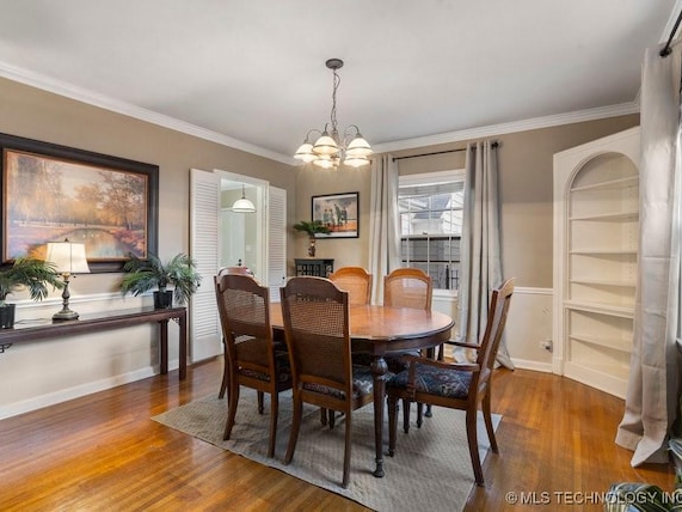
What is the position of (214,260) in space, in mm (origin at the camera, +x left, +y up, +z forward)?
(1476, -48, 4491)

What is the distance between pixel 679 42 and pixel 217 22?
2.74 m

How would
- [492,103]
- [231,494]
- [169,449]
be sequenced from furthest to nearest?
1. [492,103]
2. [169,449]
3. [231,494]

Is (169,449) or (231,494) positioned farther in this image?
(169,449)

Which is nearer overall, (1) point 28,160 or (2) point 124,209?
(1) point 28,160

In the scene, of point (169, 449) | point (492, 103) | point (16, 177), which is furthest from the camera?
point (492, 103)

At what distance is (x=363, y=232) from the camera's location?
510 cm

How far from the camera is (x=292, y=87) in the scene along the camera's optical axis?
3.22m

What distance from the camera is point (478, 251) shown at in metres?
4.16

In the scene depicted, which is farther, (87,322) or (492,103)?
(492,103)

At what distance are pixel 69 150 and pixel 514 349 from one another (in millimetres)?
4635

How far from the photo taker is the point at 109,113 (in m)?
3.50

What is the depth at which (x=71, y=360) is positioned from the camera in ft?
10.6

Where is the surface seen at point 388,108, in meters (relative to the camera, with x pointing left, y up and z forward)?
(-0.46, 1.42, 3.71)

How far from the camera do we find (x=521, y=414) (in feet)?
9.59

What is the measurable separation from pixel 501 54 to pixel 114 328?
372 centimetres

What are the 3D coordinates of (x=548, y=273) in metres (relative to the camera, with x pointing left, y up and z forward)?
(-2.16, -0.18, 3.99)

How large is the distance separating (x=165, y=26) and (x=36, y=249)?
1982 millimetres

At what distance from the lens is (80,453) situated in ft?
7.64

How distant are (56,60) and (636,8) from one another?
3789 millimetres

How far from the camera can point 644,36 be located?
8.14ft

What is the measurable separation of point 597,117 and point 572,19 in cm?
181

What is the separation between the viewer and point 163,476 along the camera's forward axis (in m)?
2.11
